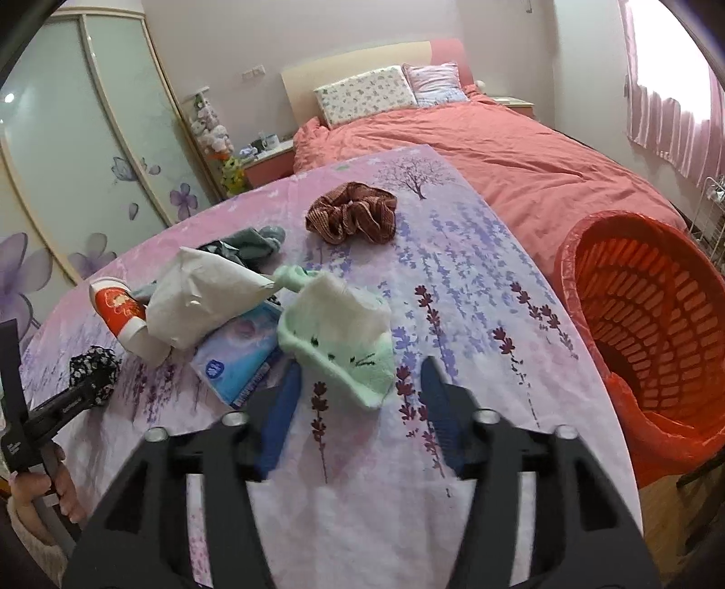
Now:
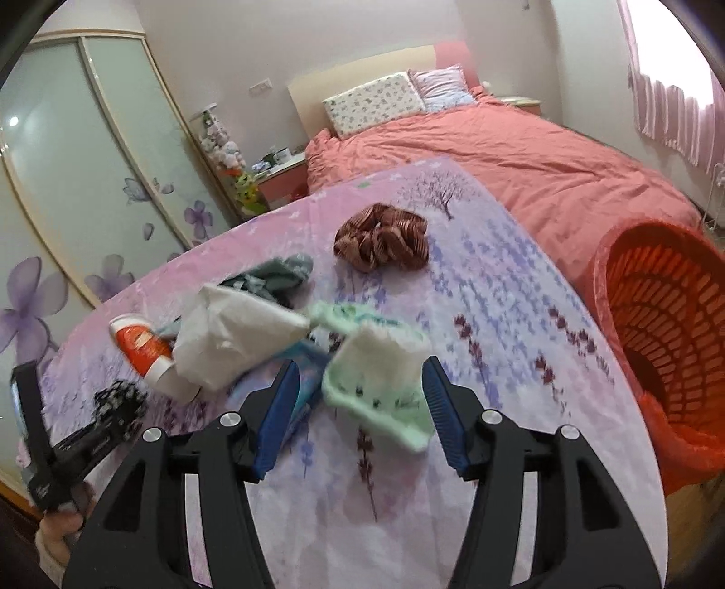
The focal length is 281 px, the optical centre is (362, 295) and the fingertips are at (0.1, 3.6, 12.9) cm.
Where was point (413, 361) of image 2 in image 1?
[369, 320]
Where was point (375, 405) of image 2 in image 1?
[330, 358]
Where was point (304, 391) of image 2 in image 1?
[264, 348]
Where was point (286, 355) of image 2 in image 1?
[251, 315]
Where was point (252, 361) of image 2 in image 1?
[219, 320]
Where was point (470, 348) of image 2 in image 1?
[428, 315]
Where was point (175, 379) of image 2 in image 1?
[147, 340]
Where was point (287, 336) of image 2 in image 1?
[252, 296]
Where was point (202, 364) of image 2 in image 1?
[172, 323]
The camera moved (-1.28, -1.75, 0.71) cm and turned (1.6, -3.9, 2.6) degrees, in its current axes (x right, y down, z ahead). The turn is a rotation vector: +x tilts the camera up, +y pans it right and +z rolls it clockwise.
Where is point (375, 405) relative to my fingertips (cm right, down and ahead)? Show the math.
In image 1: (330, 358)
Lens distortion: too large to triangulate
Depth: about 12.5 cm
Right of the camera: about 0.6 cm
Down from the camera: about 5.2 cm
Offset = (right, down, depth) - fingertips = (0.6, 5.2, 12.5) - (0.1, 3.6, 12.9) = (0.5, 1.6, -0.4) cm
Would closing now pinch that exact spot? maybe
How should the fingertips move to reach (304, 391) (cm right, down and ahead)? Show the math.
In image 1: (264, 348)
Lens distortion: small
Without the rotation = (264, 348) rotated by (-1.6, 3.9, -2.6) degrees = (287, 359)
Parallax in y = 359 - 391 = -32 px
Pixels from centre = 359 - 295 = 64 px
Depth = (focal length * move down - pixels from centre * move ahead) / parallax = (281 * (-1.75) - 64 * 0.71) / (-32) = (-491.75 - 45.44) / (-32) = -537.19 / (-32) = 16.8 cm
Right of the camera: about -3.7 cm
Down from the camera: about 6.1 cm
Offset = (right, down, depth) - fingertips = (-3.7, 6.1, 16.8) - (0.1, 3.6, 12.9) = (-3.8, 2.5, 3.9) cm
Would closing now pinch that exact spot? no
